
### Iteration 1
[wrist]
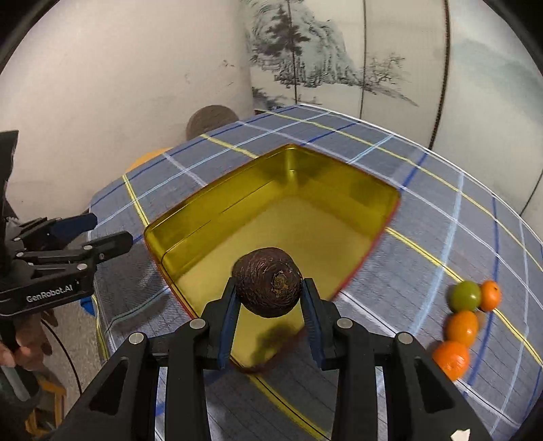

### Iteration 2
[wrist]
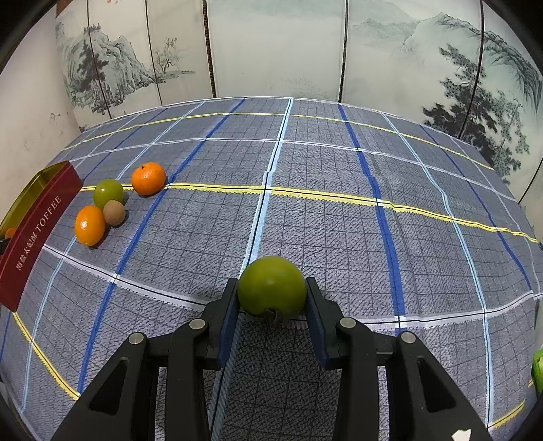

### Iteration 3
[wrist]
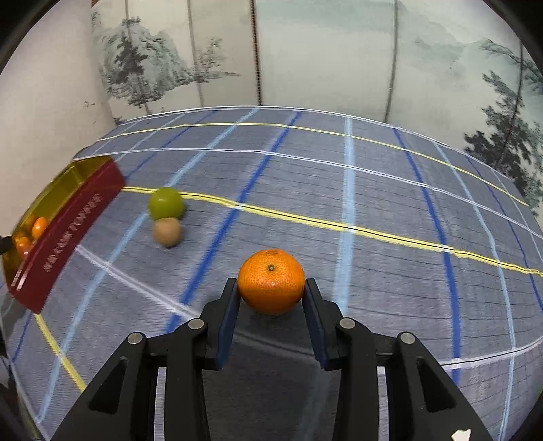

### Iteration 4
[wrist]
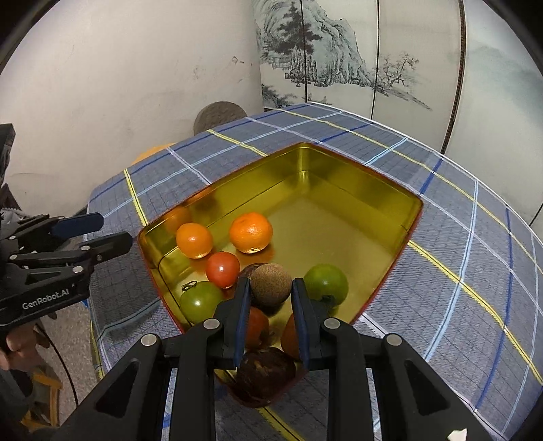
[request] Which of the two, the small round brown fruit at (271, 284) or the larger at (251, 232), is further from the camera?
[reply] the larger
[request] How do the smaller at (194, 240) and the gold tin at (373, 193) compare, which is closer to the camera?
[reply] the smaller
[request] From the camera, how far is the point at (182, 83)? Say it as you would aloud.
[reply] one hundred fourteen centimetres
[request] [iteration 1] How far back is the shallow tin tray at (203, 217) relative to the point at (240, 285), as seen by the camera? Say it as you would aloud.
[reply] fourteen centimetres
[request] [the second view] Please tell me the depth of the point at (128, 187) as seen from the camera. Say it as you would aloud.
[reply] twenty-one centimetres
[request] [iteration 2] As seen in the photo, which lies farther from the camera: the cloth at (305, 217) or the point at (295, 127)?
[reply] the point at (295, 127)
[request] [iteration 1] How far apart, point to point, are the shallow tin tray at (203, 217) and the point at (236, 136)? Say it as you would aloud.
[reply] twenty-eight centimetres
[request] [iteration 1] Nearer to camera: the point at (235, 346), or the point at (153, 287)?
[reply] the point at (235, 346)
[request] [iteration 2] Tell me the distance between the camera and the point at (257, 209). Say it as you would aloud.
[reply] seventeen centimetres
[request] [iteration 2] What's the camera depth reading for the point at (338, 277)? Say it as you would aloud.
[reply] thirteen centimetres
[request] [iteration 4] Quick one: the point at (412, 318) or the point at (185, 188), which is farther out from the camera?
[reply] the point at (185, 188)
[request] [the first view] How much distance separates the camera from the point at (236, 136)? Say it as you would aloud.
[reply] forty-four centimetres
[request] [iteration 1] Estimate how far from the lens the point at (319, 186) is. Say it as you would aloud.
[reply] twenty-nine centimetres
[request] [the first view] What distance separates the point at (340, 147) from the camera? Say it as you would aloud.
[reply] thirty-eight centimetres
